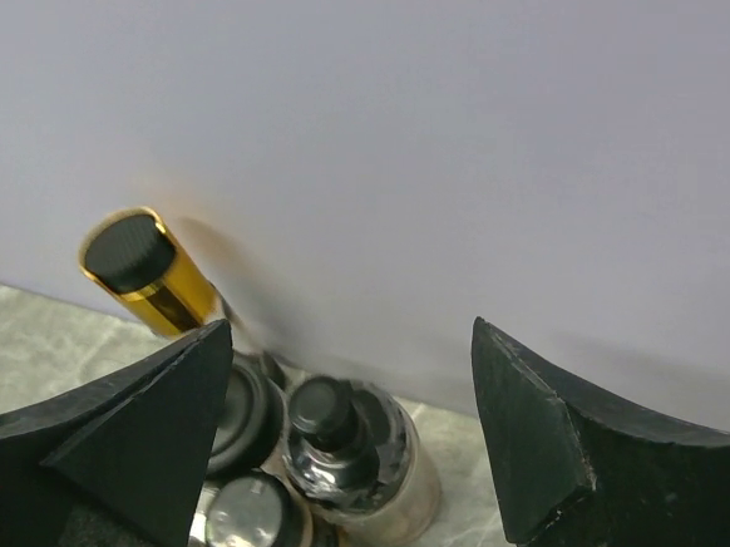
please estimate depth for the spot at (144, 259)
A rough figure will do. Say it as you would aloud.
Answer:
twenty-three centimetres
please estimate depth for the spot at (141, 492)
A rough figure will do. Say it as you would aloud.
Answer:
nine centimetres
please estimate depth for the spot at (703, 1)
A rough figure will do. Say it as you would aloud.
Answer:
ten centimetres
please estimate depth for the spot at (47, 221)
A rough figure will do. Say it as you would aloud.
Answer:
thirty-three centimetres
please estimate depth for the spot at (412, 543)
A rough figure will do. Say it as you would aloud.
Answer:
twenty-nine centimetres
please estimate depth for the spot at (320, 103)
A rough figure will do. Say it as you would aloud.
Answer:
sixteen centimetres
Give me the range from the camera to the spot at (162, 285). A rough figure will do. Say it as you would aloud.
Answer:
twenty-four centimetres
